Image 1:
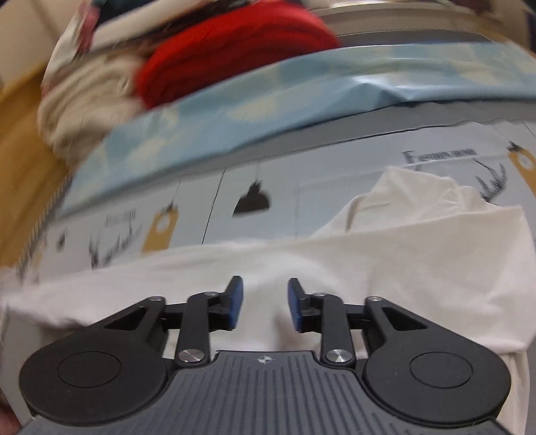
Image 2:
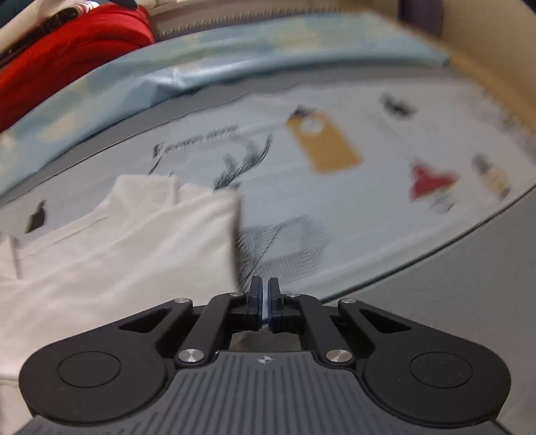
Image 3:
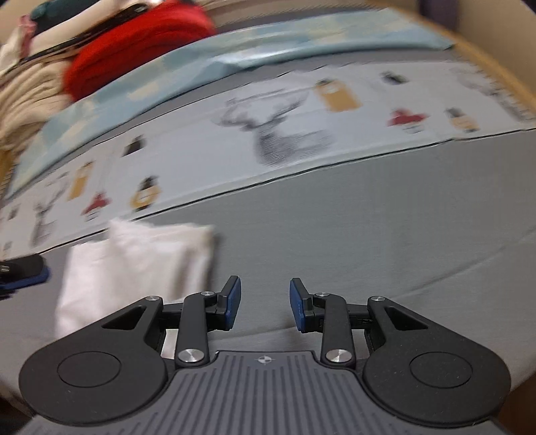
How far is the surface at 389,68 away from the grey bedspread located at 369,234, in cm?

47.2cm

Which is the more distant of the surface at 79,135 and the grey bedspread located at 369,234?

the surface at 79,135

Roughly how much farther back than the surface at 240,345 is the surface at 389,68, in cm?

22.7cm

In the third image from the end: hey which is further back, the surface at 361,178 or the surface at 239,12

the surface at 239,12

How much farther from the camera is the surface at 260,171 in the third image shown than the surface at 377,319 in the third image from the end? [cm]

28.8cm

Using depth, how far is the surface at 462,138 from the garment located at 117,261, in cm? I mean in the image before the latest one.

50.5cm

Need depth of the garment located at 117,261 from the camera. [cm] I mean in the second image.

23.1cm

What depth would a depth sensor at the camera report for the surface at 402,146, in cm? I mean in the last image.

33.3cm

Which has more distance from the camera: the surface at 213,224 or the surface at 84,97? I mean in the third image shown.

the surface at 84,97

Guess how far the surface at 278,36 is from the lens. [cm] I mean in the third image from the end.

47.5cm

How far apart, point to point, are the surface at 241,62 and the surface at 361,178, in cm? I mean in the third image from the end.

45.3cm

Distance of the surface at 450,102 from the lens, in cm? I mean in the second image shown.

35.2cm

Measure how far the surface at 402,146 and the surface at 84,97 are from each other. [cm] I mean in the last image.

100.0cm

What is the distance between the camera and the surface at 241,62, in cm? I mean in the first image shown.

53.7cm

